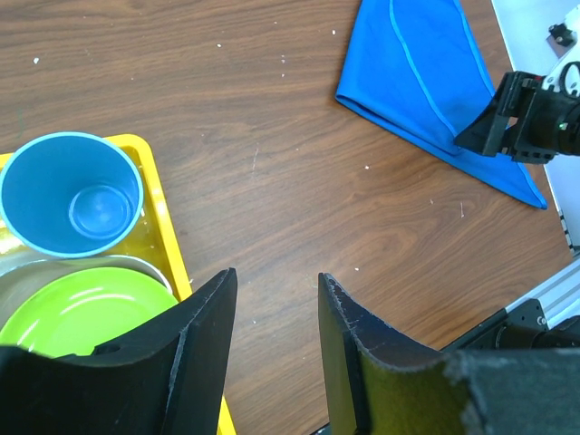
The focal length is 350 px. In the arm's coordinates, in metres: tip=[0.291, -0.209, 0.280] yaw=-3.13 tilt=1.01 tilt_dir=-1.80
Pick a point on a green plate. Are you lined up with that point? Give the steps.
Green plate: pixel (85, 308)
Going straight down, the gripper lands at: (201, 270)
Gap right in the image ≈ -0.102 m
Gap up in the image ≈ -0.031 m
Image right, in the arm's axes = (cos(yaw), sin(yaw)) = (cos(-3.13), sin(-3.13)) = (-1.000, -0.012)
Image up, in the arm's axes = (-sin(yaw), cos(yaw)) = (0.012, -1.000)
Move = gap right · image right + gap up · image up = -0.102 · (-1.000, -0.012) + (-0.031) · (0.012, -1.000) = (0.102, 0.032) m
Goal = tip + move = (0.291, -0.209) + (0.102, 0.032) = (0.393, -0.177) m
Length of the move = √(0.102² + 0.032²) = 0.107 m
Lined up (within 0.02 m)? 0.107 ≥ 0.02, so no
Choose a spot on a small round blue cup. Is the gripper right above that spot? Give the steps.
Small round blue cup: pixel (71, 189)
Going straight down, the gripper lands at: (201, 270)
Gap right in the image ≈ -0.128 m
Gap up in the image ≈ 0.077 m
Image right, in the arm's axes = (cos(yaw), sin(yaw)) = (cos(-3.13), sin(-3.13)) = (-1.000, -0.012)
Image up, in the arm's axes = (-sin(yaw), cos(yaw)) = (0.012, -1.000)
Move = gap right · image right + gap up · image up = -0.128 · (-1.000, -0.012) + 0.077 · (0.012, -1.000) = (0.129, -0.075) m
Goal = tip + move = (0.291, -0.209) + (0.129, -0.075) = (0.420, -0.284) m
Length of the move = √(0.129² + (-0.075)²) = 0.149 m
Lined up (within 0.02 m)? 0.149 ≥ 0.02, so no
